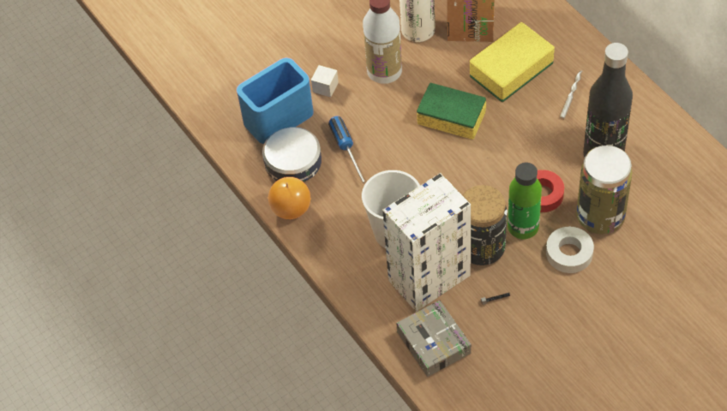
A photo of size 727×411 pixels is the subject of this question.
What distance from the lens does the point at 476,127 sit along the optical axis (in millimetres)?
2248

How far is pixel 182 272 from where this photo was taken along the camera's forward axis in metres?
3.033

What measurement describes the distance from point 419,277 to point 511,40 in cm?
46.8

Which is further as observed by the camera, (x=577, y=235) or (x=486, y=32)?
(x=486, y=32)

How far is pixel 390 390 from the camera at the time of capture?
286.2cm

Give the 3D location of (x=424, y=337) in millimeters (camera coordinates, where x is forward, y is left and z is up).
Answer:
(2045, -82, -178)

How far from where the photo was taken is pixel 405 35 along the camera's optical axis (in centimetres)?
236.3

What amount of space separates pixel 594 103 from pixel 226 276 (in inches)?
44.30

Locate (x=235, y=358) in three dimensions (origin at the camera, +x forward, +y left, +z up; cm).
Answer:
(291.8, 24.6, -29.4)

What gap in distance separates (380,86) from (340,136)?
0.125 meters

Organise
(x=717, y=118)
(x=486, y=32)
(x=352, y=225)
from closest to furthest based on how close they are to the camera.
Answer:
(x=352, y=225)
(x=486, y=32)
(x=717, y=118)

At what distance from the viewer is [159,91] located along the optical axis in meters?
2.343

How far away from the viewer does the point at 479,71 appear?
228.7 centimetres

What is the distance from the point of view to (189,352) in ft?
9.616

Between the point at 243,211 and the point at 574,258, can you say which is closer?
the point at 574,258

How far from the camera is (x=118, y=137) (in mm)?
3232

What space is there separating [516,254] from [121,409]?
1041mm
